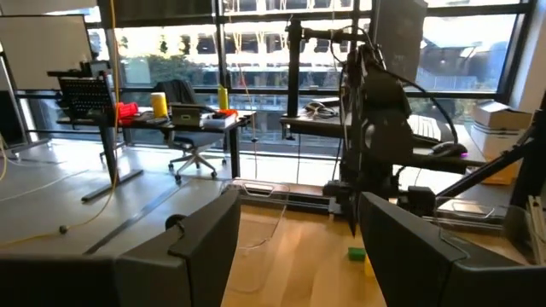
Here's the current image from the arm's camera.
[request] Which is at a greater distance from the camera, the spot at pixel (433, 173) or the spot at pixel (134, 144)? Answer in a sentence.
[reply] Of the spot at pixel (433, 173) and the spot at pixel (134, 144), the camera is farther from the spot at pixel (134, 144).
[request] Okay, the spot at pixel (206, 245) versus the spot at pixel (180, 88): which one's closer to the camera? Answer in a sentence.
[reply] Out of the spot at pixel (206, 245) and the spot at pixel (180, 88), closest to the camera is the spot at pixel (206, 245).
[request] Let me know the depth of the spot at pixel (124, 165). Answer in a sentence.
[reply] Judging by eye, the spot at pixel (124, 165) is 3.58 m from the camera.
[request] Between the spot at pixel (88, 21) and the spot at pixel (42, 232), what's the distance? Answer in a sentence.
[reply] The estimated distance from the spot at pixel (42, 232) to the spot at pixel (88, 21) is 2.74 m.
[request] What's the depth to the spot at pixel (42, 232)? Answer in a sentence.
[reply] In camera coordinates, the spot at pixel (42, 232) has a depth of 2.17 m.
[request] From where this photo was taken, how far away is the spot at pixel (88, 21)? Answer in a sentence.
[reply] Measured from the camera, the spot at pixel (88, 21) is 3.49 m away.
